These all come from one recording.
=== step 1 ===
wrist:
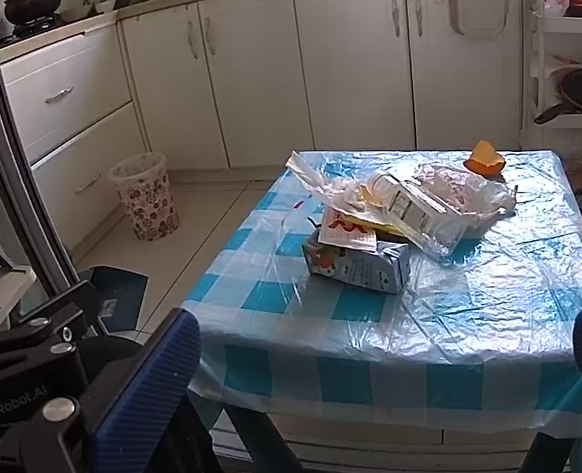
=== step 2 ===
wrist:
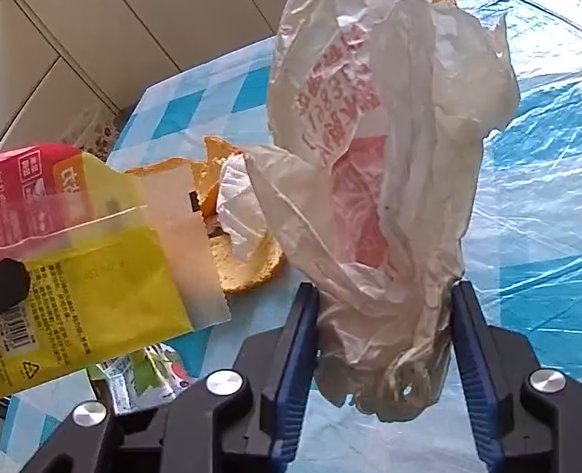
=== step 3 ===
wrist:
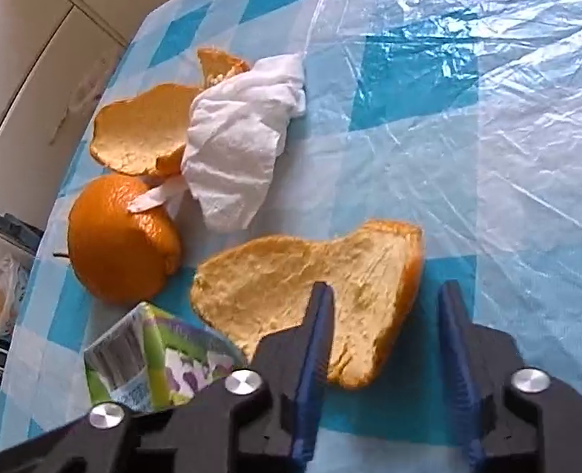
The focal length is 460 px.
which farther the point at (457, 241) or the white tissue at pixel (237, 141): The white tissue at pixel (237, 141).
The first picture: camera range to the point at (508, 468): 26.2 inches.
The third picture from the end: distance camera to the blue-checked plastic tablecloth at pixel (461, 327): 17.5 inches.
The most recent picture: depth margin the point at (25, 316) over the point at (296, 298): 7.1 inches.
